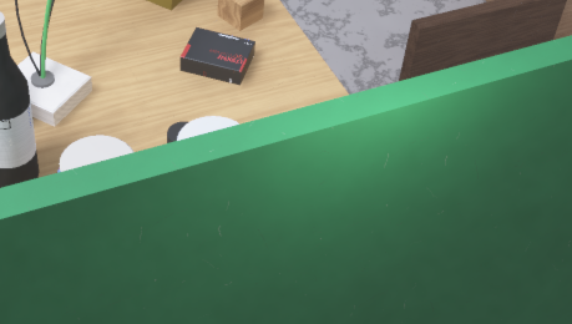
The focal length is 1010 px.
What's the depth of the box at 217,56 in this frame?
The box at 217,56 has a depth from the camera of 1.35 metres.
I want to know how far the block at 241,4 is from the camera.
The block at 241,4 sits 1.40 metres from the camera.
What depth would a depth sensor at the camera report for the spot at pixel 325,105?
Measured from the camera, the spot at pixel 325,105 is 0.58 metres away.
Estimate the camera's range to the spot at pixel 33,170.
Relative to the camera, the spot at pixel 33,170 sits at a depth of 1.19 metres.
